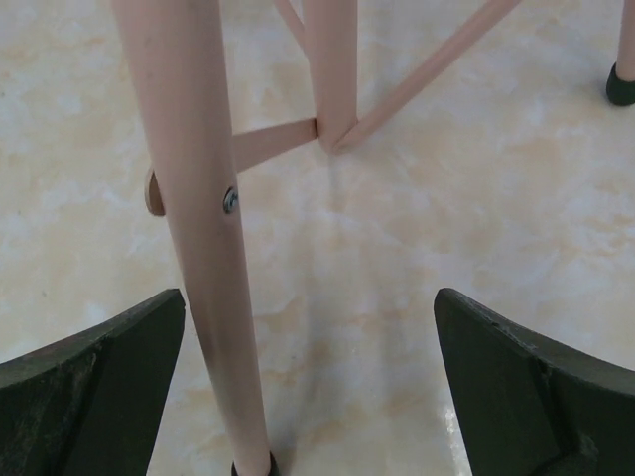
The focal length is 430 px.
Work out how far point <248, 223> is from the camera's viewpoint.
About 22.9 cm.
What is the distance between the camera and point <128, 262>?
Looks like 22.7 cm.
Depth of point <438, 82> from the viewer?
Point <438, 82> sits about 25.2 cm away.
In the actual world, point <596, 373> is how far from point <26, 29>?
Roughly 37.6 cm in a straight line.
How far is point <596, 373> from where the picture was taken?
Estimated at 7.9 cm.
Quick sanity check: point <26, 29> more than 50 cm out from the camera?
No
